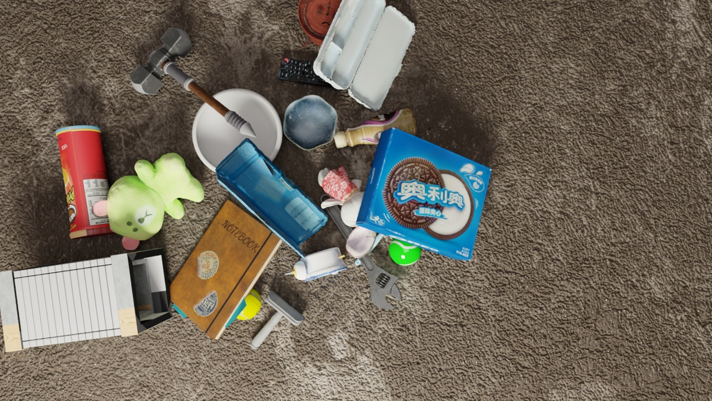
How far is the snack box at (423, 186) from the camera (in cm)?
99.5
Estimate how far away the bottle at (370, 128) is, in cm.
104.2
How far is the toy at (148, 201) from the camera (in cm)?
100.8
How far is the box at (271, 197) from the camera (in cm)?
96.7
